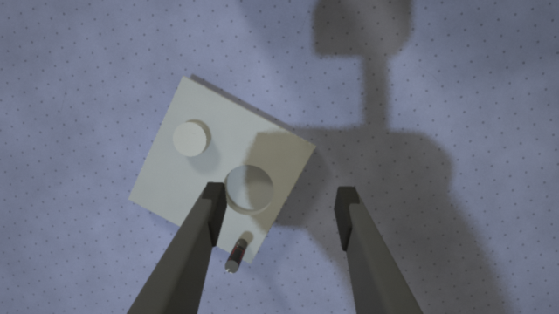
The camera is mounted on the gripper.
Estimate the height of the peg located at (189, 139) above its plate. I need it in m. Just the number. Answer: 0.007
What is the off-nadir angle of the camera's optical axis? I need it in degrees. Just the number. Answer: 9
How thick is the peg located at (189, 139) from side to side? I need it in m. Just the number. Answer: 0.022
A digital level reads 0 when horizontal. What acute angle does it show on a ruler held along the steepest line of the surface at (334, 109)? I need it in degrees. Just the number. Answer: 0
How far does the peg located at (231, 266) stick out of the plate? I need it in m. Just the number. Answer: 0.028
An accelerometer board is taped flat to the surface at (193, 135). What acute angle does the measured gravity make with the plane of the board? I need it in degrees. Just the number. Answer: 90
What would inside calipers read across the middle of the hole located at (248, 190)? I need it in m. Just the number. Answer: 0.035
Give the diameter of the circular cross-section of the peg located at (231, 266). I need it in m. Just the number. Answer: 0.008
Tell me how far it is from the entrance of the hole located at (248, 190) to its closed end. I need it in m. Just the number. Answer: 0.007
